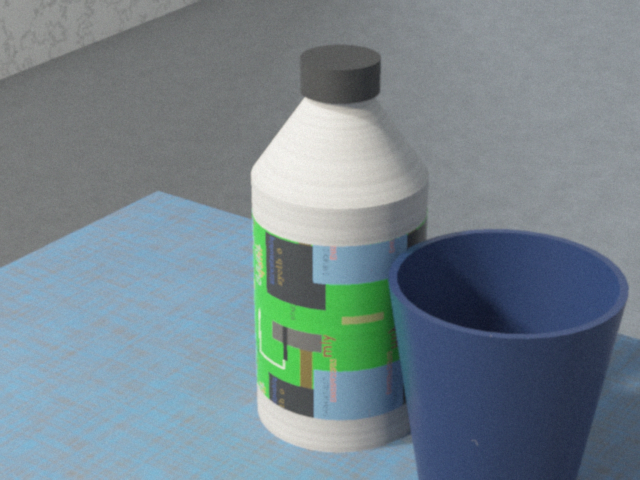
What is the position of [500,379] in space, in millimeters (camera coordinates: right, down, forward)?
(61, 47, 467)

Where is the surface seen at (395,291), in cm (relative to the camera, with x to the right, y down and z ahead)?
(2.7, 1.8, 48.7)

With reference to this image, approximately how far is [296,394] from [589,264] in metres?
0.123

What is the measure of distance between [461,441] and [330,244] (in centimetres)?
8.5

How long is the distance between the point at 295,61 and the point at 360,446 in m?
3.368

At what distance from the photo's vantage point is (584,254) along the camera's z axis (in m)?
0.516

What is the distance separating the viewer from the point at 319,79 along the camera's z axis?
0.502 meters

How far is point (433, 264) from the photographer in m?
0.525

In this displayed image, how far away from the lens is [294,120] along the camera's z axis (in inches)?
20.37

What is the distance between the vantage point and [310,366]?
1.745 ft

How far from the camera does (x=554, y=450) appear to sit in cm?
49.0

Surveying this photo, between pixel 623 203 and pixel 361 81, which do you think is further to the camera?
pixel 623 203

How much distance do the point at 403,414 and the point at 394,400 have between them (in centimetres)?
1.1

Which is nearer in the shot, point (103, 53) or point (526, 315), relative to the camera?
point (526, 315)

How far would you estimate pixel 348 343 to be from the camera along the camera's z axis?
1.724 feet

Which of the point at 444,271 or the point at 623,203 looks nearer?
the point at 444,271

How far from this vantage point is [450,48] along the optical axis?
396.4 centimetres
